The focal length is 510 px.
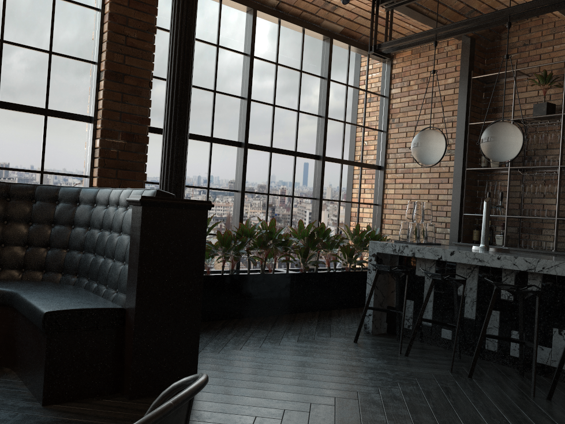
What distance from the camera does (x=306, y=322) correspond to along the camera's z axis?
17.4 ft

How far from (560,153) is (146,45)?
14.7ft

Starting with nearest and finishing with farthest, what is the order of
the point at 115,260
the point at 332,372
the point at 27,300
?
1. the point at 27,300
2. the point at 115,260
3. the point at 332,372

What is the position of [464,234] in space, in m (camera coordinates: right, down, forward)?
(2.33, 0.29, 6.54)

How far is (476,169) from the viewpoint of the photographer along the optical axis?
20.8 ft

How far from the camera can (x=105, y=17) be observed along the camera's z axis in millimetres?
4743

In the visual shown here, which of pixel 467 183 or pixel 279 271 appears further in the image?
pixel 467 183

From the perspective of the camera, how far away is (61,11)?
182 inches

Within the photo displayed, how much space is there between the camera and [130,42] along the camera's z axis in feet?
15.8

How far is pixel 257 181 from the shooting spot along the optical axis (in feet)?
19.9

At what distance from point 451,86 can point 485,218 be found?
2.77 metres

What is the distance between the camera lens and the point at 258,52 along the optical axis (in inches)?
237

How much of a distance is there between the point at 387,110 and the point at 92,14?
422cm

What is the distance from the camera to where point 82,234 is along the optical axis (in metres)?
3.72

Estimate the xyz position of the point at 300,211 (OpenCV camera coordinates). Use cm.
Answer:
(24, 0, 652)

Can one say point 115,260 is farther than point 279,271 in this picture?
No

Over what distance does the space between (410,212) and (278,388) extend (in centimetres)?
247

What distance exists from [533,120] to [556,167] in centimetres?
65

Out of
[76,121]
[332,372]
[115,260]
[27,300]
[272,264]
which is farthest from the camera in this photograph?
[272,264]

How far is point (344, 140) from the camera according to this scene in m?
6.94

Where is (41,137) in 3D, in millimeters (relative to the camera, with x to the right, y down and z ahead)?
(-2150, -666, 4565)

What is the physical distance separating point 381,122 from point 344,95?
0.84m

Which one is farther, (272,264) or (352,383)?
(272,264)
